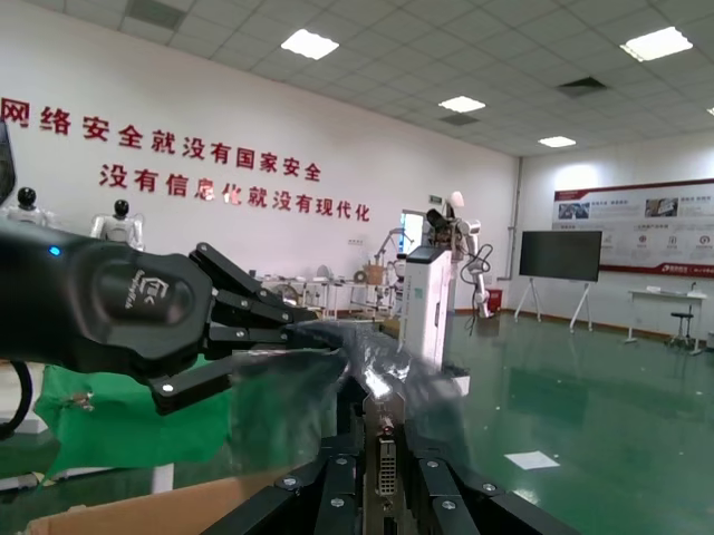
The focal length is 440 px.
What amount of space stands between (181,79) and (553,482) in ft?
18.499

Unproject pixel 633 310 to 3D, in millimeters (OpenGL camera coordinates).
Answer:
(4143, -609, -6556)

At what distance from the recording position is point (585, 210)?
723.4 centimetres

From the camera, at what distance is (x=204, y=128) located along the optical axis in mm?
5627

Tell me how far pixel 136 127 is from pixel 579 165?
22.191ft

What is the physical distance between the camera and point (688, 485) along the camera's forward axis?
2.343 m

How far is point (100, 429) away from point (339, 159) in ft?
19.772

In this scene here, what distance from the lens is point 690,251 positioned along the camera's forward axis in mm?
6190

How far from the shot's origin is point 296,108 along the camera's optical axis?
617.4 centimetres

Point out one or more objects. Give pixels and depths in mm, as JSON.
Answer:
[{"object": "card", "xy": [385, 461], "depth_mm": 153}]

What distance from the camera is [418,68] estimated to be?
17.314 feet

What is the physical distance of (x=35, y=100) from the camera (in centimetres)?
468.4

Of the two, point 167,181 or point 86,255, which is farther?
point 167,181

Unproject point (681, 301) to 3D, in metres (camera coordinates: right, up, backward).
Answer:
(4.513, -0.440, -6.062)

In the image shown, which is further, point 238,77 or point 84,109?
point 238,77

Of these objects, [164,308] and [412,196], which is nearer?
[164,308]

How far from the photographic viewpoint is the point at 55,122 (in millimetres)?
4819

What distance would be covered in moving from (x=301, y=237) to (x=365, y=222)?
3.524 ft
